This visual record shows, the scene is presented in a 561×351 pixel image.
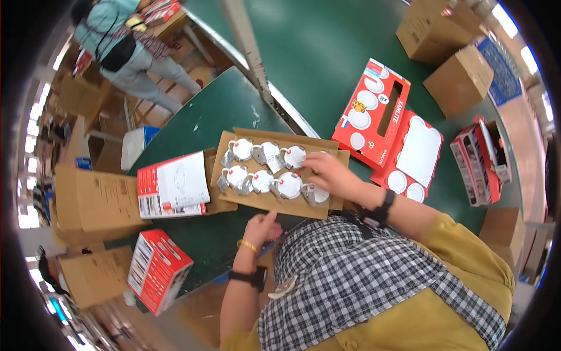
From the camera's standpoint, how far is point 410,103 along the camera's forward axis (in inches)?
24.07

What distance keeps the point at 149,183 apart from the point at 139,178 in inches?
2.52

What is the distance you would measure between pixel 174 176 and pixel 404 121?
77.6 cm

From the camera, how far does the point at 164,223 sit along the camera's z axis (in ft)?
1.805

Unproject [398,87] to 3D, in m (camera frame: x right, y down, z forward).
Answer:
(0.395, -0.312, 0.486)

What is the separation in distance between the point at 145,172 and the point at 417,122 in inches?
38.83

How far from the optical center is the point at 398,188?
1.581ft

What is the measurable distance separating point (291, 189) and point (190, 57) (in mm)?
1890

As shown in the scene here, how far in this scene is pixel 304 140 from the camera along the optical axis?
51.4cm

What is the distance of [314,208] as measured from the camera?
1.575 feet

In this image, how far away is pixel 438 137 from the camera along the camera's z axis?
46.9 centimetres

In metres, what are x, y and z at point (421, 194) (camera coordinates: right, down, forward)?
(0.439, 0.059, 0.464)

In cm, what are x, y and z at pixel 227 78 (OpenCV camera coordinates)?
(-21.9, -36.1, 56.6)

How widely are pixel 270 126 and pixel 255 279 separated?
43.0 centimetres

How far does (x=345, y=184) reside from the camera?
0.339 m

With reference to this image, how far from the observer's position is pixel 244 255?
35.8 centimetres

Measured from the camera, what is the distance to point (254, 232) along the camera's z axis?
0.404 meters

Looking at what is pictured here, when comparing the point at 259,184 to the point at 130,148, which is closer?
the point at 259,184

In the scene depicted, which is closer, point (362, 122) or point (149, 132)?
point (362, 122)

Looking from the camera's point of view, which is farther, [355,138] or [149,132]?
[149,132]

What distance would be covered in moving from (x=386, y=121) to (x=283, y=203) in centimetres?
40.5
